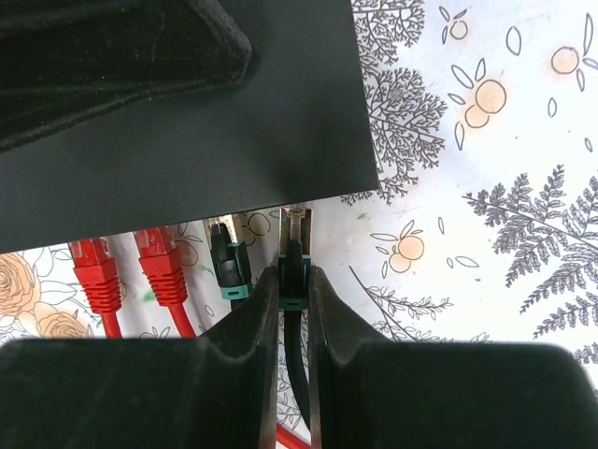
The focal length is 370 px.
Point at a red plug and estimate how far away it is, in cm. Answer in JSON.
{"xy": [94, 268], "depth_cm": 14.6}
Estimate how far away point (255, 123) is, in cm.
11.1
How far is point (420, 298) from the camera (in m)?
0.149
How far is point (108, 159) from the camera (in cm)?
12.3
